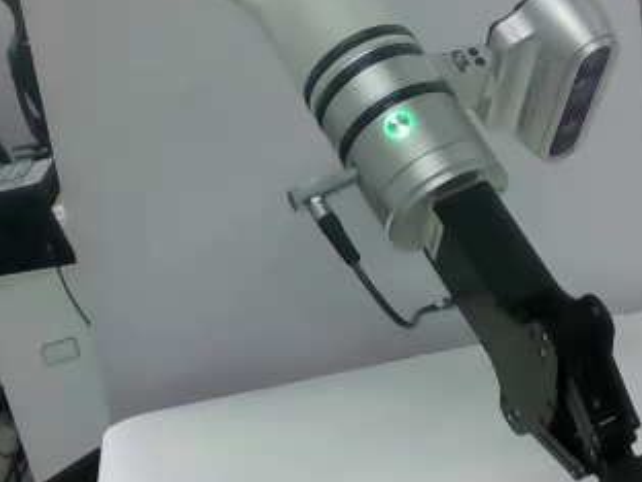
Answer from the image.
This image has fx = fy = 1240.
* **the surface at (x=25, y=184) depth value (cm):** 154.2
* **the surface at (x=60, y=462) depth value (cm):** 163.9
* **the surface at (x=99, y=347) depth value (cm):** 84.1
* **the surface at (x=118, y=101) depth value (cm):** 81.4
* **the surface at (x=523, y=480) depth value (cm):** 59.7
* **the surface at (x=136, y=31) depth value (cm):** 80.6
